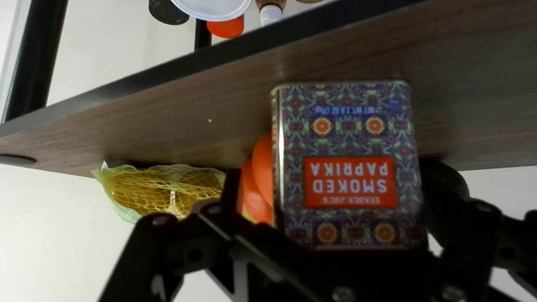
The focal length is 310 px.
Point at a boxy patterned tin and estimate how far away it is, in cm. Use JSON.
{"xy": [349, 198], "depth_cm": 12.4}
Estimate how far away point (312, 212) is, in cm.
12.3
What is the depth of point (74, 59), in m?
1.008
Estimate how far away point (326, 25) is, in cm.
10.3
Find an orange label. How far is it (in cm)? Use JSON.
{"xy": [347, 181], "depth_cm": 12.6}
